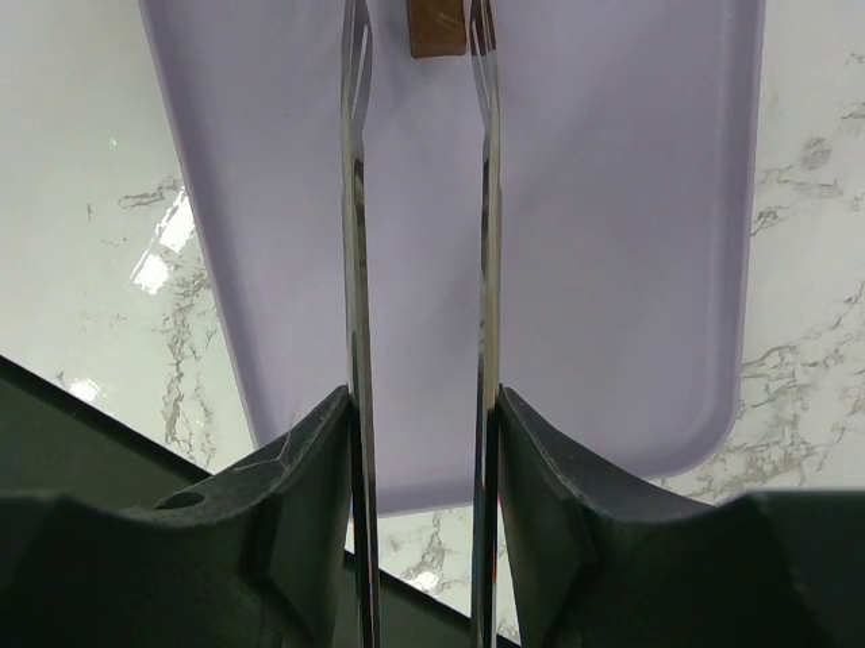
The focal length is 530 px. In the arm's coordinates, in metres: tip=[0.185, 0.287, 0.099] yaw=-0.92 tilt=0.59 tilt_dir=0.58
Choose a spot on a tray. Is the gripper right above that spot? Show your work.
Tray: at (629, 97)
Spot straight below the gripper: (415, 318)
Offset right in the picture ≈ 0.085 m
Offset up in the picture ≈ 0.091 m
Picture right, in the arm's axes = (cos(yaw), sin(yaw)) = (cos(-0.92), sin(-0.92)) = (0.606, -0.796)
Picture up, in the arm's axes = (-sin(yaw), cos(yaw)) = (0.796, 0.606)
Move = offset right × picture right + offset up × picture up = 0.085 × (0.606, -0.796) + 0.091 × (0.796, 0.606) = (0.124, -0.013) m
New position = tip + move = (0.185, 0.287) + (0.124, -0.013) = (0.309, 0.274) m
Distance to move = √(0.124² + (-0.013)²) = 0.125 m
Lined up (within 0.02 m)? 0.125 ≥ 0.02, so no
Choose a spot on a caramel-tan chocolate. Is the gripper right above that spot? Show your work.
Caramel-tan chocolate: at (437, 20)
Spot straight below the gripper: (415, 318)
Offset right in the picture ≈ 0.008 m
Offset up in the picture ≈ 0.113 m
Picture right, in the arm's axes = (cos(yaw), sin(yaw)) = (cos(-0.92), sin(-0.92)) = (0.606, -0.796)
Picture up, in the arm's axes = (-sin(yaw), cos(yaw)) = (0.796, 0.606)
Move = offset right × picture right + offset up × picture up = 0.008 × (0.606, -0.796) + 0.113 × (0.796, 0.606) = (0.095, 0.062) m
New position = tip + move = (0.185, 0.287) + (0.095, 0.062) = (0.280, 0.349) m
Distance to move = √(0.095² + 0.062²) = 0.113 m
Lined up (within 0.02 m)? 0.113 ≥ 0.02, so no
